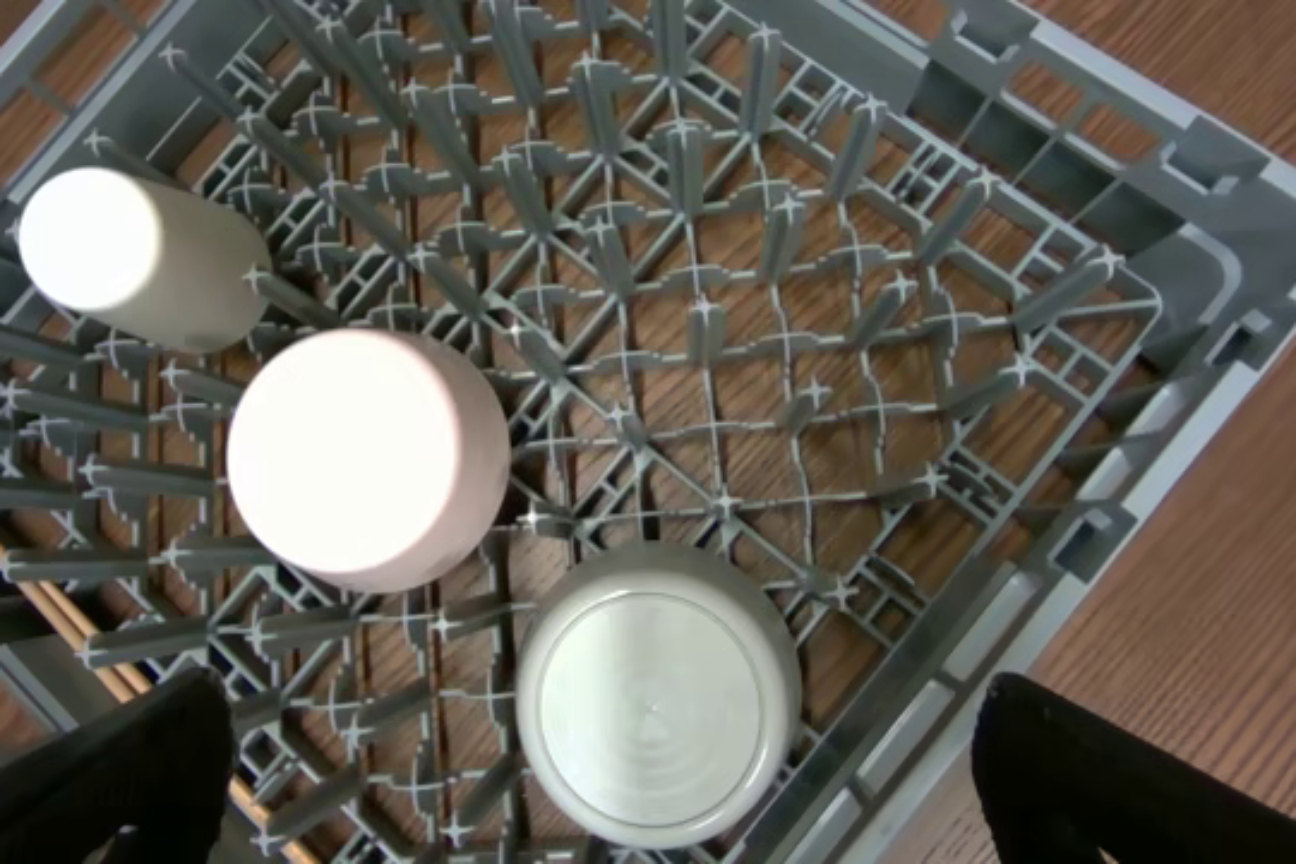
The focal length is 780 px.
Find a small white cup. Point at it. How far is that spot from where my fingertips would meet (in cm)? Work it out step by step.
Where the fingertips would meet: at (598, 714), depth: about 9.5 cm
Small white cup: at (140, 253), depth: about 30.3 cm
Forward = object depth - fingertip depth = 30.3 - 9.5 = 20.8 cm
Right of the fingertips: about -18.0 cm
Down from the fingertips: about -10.4 cm
Distance = sqrt(forward^2 + right^2 + down^2) = sqrt(20.8^2 + (-18.0)^2 + (-10.4)^2) = 29.4 cm
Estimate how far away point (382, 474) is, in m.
0.305
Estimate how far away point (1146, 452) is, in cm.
27.8
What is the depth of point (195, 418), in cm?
40.0
